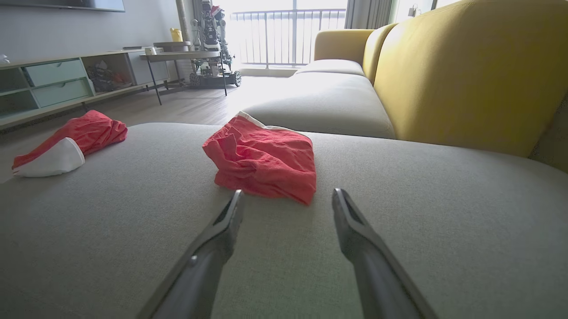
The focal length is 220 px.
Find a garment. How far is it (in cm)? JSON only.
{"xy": [261, 154], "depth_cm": 29.9}
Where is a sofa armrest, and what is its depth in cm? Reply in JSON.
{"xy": [340, 43], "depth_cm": 258.2}
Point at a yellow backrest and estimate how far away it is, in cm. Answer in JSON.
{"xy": [472, 78], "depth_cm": 50.6}
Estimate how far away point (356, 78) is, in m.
1.37
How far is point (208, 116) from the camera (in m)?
1.96
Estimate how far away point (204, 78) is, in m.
2.94
